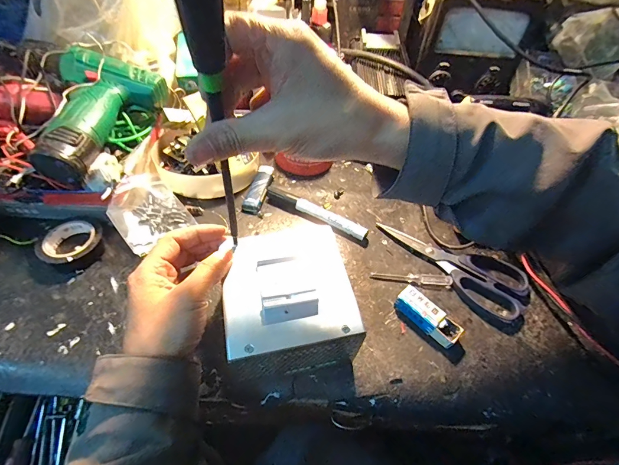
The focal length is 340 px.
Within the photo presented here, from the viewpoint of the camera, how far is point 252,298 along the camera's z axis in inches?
10.78

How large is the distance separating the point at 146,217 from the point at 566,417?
471mm

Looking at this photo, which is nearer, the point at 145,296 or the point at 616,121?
the point at 145,296

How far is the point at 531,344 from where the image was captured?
349 mm

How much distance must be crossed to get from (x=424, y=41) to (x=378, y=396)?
535 millimetres

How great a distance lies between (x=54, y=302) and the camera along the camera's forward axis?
1.121ft

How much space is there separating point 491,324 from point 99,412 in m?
0.355

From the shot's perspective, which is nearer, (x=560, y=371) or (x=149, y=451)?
(x=149, y=451)

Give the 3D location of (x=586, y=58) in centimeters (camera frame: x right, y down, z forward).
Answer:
(39.9, -25.0, 48.7)

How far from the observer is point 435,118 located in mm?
205

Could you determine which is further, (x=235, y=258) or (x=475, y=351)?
(x=475, y=351)

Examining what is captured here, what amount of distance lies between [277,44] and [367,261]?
0.267 metres

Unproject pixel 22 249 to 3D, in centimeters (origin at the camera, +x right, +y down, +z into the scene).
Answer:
(-31.8, 1.9, 37.4)

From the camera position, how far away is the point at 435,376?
321mm

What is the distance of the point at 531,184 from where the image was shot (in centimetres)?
21.0

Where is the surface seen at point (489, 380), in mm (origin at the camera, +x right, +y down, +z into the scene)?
(172, 141, 322)

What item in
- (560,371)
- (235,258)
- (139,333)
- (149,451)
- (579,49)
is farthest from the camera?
(579,49)

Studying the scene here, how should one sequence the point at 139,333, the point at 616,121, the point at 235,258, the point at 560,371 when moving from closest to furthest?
the point at 139,333
the point at 235,258
the point at 560,371
the point at 616,121

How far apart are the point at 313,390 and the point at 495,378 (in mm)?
175

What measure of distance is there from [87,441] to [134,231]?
22.5 cm

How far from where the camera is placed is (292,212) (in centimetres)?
43.3

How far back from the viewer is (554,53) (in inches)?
20.70

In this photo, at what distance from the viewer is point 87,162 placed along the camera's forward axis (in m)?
0.360
